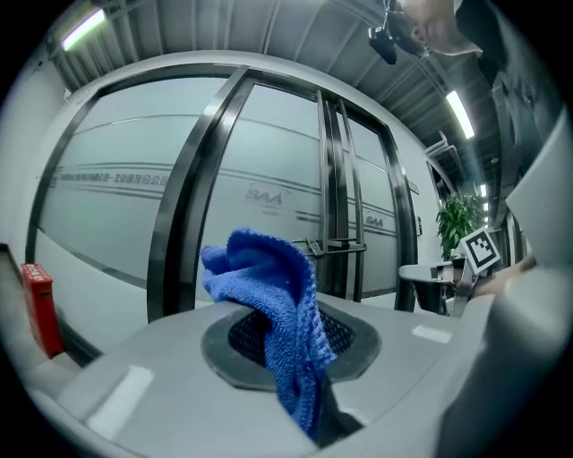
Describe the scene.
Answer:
A fisheye view shows an indoor space with frosted glass doors in dark metal frames. A pale surface with a dark mesh panel is in front, with a piece of fabric over it. A red box stands on the left, and a plant and part of a person are on the right.
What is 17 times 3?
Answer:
51
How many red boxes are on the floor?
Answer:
One
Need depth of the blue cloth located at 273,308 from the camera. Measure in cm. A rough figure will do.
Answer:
8 centimetres
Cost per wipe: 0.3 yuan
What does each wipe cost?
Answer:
Each wipe costs 0.3 yuan.
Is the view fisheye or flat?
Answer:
Fisheye, with dark corners
